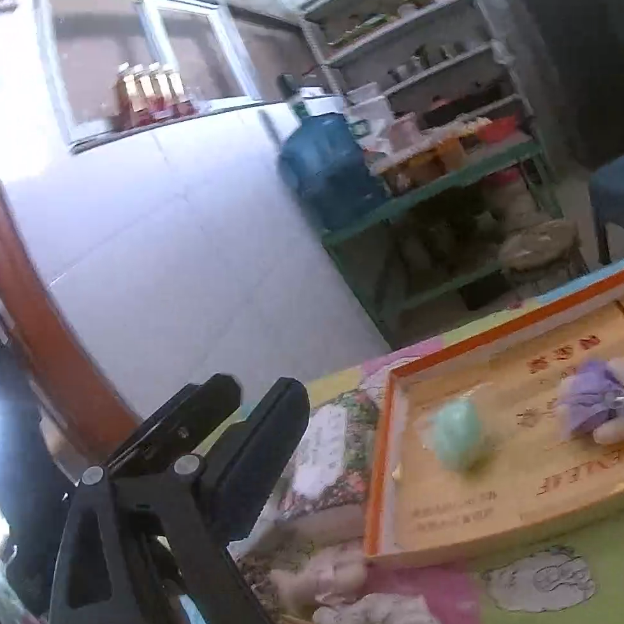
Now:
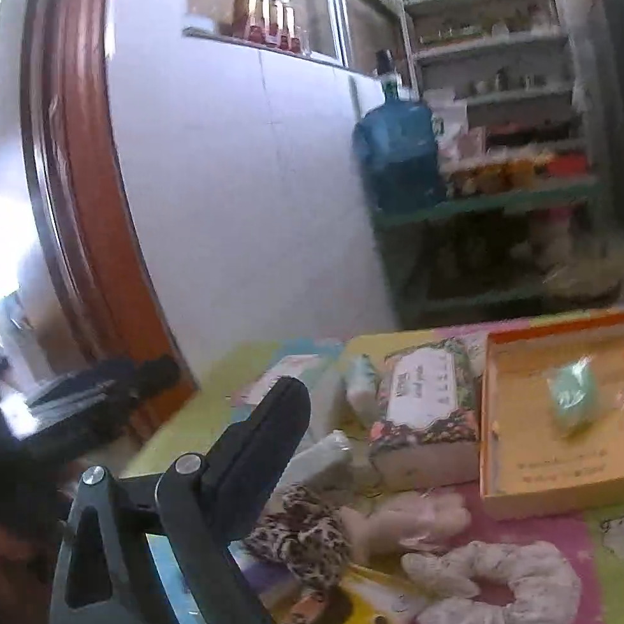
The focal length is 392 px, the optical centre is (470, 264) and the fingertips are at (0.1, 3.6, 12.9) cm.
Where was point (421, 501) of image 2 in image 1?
[327, 561]
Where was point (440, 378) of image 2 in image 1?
[333, 439]
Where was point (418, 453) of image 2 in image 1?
[317, 519]
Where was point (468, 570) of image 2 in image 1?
[364, 621]
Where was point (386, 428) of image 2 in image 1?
[293, 497]
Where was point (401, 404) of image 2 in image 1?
[303, 472]
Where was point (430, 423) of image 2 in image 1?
[321, 490]
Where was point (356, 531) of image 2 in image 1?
[284, 589]
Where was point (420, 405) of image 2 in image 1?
[315, 472]
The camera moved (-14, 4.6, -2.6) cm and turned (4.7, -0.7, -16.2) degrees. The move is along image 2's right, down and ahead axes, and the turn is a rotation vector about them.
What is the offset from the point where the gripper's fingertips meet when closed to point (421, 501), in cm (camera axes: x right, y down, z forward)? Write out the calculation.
Match in image 1: (327, 561)
Lens distortion: too large to triangulate
Depth ≈ 23.2 cm
Right of the camera ≈ -3.4 cm
Down from the camera ≈ 16.3 cm
From the fingertips = (right, down, depth) − fingertips = (-3.4, 16.3, 23.2) − (0.1, 3.6, 12.9) = (-3.5, 12.7, 10.3) cm
Between the fingers? no
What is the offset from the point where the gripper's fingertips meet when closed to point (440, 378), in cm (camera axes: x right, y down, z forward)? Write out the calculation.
Match in image 1: (333, 439)
Lens distortion: too large to triangulate
Depth ≈ 33.2 cm
Right of the camera ≈ -2.6 cm
Down from the camera ≈ 10.0 cm
From the fingertips = (right, down, depth) − fingertips = (-2.6, 10.0, 33.2) − (0.1, 3.6, 12.9) = (-2.7, 6.4, 20.3) cm
Between the fingers? no
